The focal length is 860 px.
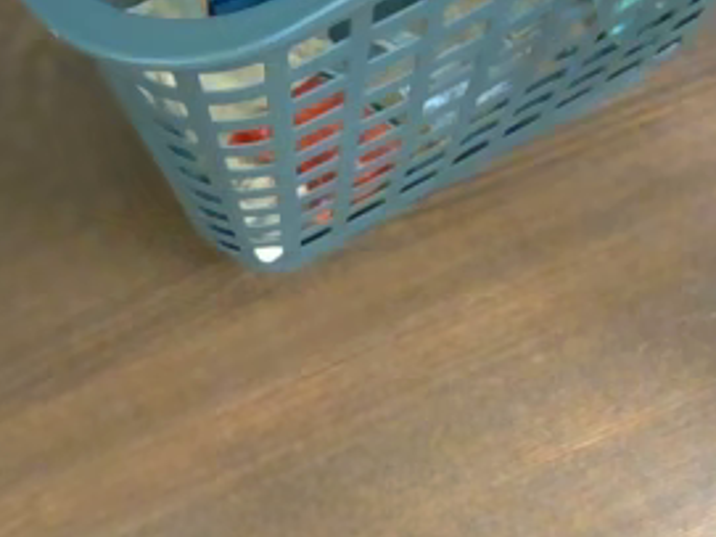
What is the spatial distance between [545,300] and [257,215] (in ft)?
0.650

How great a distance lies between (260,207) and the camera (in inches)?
17.47

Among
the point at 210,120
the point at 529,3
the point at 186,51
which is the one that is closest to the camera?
the point at 186,51

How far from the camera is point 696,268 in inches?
22.05

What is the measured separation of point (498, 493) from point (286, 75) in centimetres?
27.8

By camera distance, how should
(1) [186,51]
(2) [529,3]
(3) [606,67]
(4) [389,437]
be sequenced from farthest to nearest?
(3) [606,67], (4) [389,437], (2) [529,3], (1) [186,51]

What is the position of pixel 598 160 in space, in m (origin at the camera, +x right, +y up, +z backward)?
(0.152, 0.068, -0.594)

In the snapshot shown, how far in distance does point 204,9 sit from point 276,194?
16.7 centimetres

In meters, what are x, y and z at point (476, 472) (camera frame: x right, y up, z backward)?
(0.067, -0.117, -0.500)

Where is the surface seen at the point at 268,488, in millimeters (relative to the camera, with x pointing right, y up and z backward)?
(-53, -128, -492)

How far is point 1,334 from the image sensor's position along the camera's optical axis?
0.531 meters

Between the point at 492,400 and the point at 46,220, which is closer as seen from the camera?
the point at 492,400

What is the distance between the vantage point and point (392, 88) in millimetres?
399

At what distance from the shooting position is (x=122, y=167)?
588 mm

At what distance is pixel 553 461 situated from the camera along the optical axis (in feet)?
1.654

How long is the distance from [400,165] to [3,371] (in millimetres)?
277

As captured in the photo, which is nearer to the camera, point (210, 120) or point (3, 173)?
point (210, 120)

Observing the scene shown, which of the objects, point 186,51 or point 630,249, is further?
point 630,249

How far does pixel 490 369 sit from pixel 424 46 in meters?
0.218

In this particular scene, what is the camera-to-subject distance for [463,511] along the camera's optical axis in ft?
1.608

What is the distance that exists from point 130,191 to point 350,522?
266 mm

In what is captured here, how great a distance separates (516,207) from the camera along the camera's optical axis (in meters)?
0.577

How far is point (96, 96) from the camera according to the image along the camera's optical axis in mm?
615
